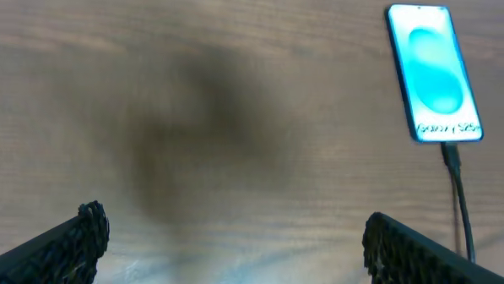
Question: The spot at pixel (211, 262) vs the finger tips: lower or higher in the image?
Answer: Lower

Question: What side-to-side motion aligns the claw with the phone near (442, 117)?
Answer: 8.2 inches right

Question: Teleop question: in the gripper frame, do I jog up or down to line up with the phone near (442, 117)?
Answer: Down

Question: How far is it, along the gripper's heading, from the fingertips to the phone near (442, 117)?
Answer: Around 7.1 inches

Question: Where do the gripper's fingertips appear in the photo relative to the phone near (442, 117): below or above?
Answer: Below

